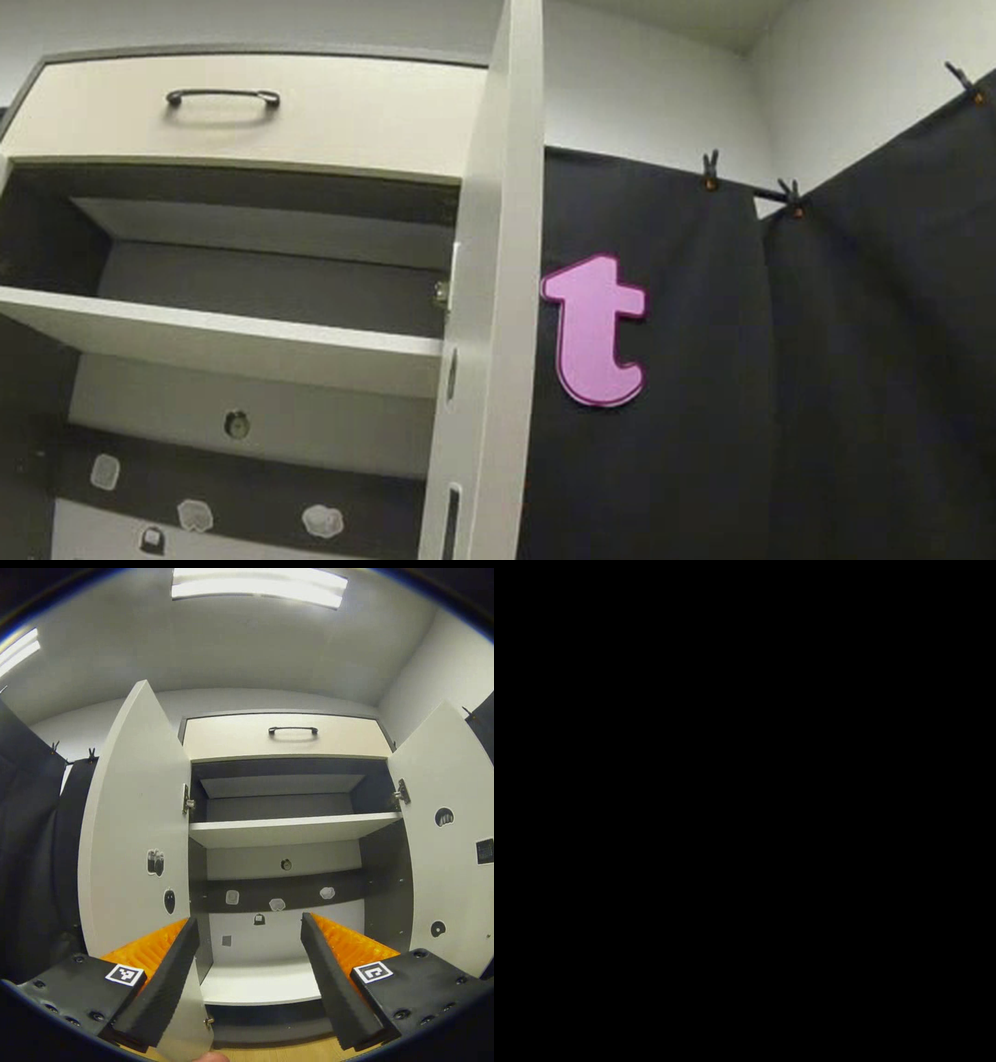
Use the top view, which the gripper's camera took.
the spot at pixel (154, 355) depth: 17.5in
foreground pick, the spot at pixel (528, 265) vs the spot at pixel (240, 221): the spot at pixel (528, 265)
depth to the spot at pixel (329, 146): 16.0in
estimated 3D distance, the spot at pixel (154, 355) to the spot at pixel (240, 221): 6.1in
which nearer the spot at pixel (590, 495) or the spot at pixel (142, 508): the spot at pixel (142, 508)
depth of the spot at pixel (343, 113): 16.6in
